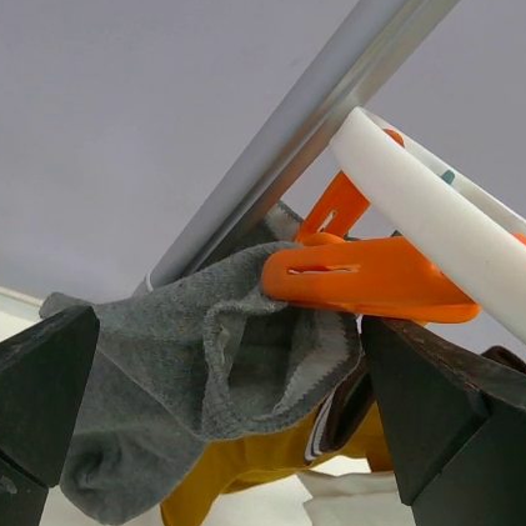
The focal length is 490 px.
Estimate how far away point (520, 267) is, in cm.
10.1
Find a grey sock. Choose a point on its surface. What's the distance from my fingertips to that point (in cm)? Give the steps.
Where the fingertips would meet: at (227, 314), depth ~ 14.9 cm
Grey sock: at (203, 360), depth ~ 15.4 cm
Forward = object depth - fingertip depth = 15.4 - 14.9 = 0.5 cm
Right of the fingertips ~ -0.8 cm
Down from the fingertips ~ 1.5 cm
Straight-line distance = sqrt(forward**2 + right**2 + down**2) = sqrt(0.5**2 + (-0.8)**2 + 1.5**2) = 1.8 cm
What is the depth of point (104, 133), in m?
0.39
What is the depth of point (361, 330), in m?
0.15
